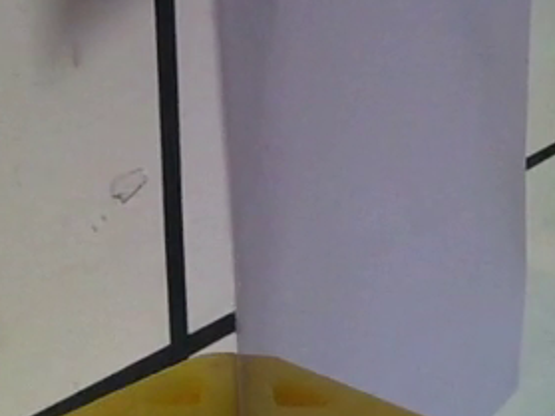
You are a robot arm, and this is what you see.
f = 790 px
The surface at (444, 156) or the surface at (319, 267): which one is farther away from the camera? the surface at (444, 156)
What distance separates the surface at (243, 209) from the camera? about 133 mm
Based on this photo, what's the distance between the surface at (444, 156) and the surface at (462, 144)? about 9 mm
